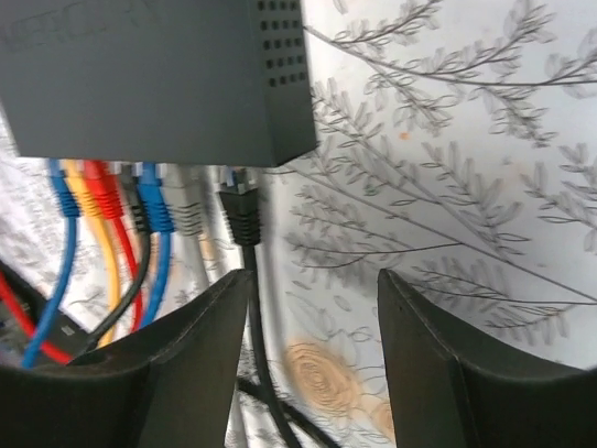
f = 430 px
**camera to pixel (x=305, y=323) distance pls
Use inches.**
7.2 inches.

**For pixel (x=286, y=410) and pixel (x=503, y=113), how much farther from the camera is the first (inches)?**
I'd say 4.1 inches.

**in the picture how much farther away pixel (x=4, y=354) is than pixel (x=256, y=182)
Use inches.**
By about 11.5 inches.

**Is the distance from the camera to pixel (x=193, y=148) greater than the distance to pixel (x=566, y=434)? True or false?**
True.

**Any idea how far pixel (x=305, y=323) is from pixel (x=193, y=148) (inches)?**
About 3.4 inches, straight-line.

**What distance is there between pixel (x=566, y=434) and pixel (x=256, y=182) (inches)?**
Best guess: 5.5 inches.

**How far would I have to move to get from pixel (x=4, y=354) to pixel (x=286, y=410) in a straight line (inches)?**
Estimated: 15.5 inches.

